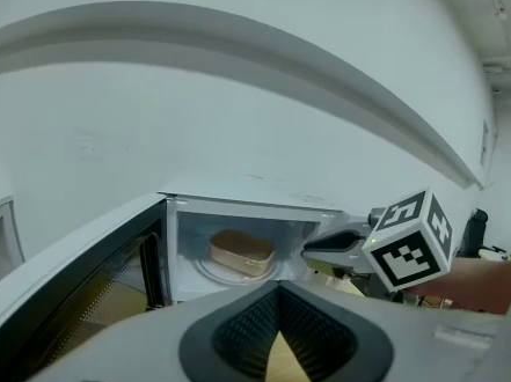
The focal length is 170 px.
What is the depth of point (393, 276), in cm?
15.0
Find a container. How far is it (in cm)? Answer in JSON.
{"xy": [241, 250], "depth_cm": 41.6}
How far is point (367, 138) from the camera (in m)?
0.827
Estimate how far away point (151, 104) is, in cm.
50.8
